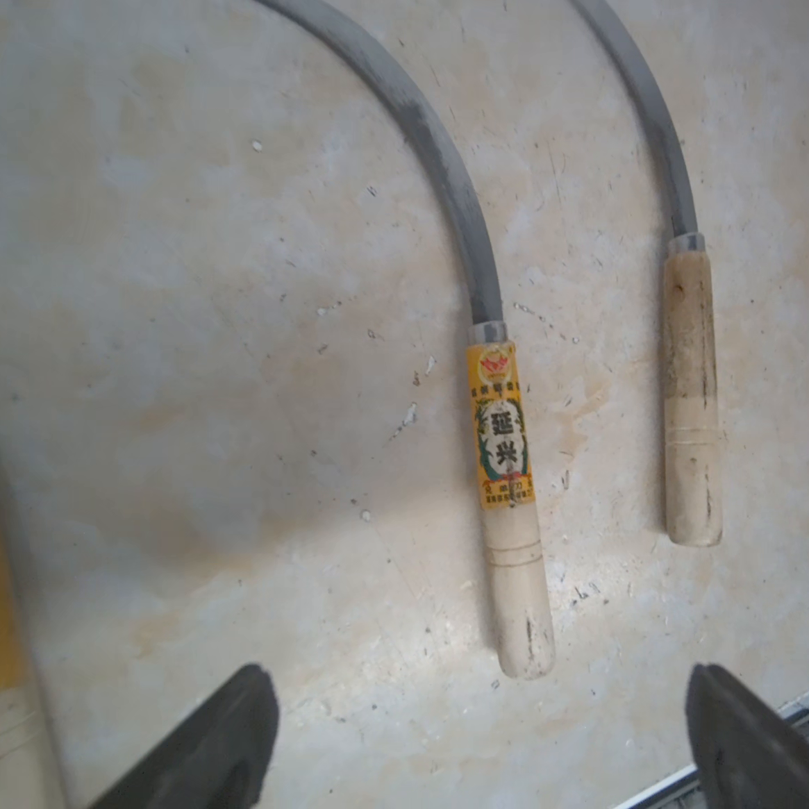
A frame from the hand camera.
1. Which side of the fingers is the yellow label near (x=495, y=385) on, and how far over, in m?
Probably 0.011m right.
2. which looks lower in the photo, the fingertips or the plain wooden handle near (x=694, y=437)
In the photo, the fingertips appear lower than the plain wooden handle near (x=694, y=437).
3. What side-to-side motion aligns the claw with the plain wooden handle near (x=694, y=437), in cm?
Roughly 10.2cm right for the plain wooden handle near (x=694, y=437).
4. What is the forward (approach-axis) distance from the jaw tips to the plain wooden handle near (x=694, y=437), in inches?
That'd be 4.7in.
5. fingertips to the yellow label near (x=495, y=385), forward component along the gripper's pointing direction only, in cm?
10.6cm from the fingertips.
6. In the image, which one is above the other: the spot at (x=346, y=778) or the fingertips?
The fingertips appear above the spot at (x=346, y=778) in the image.
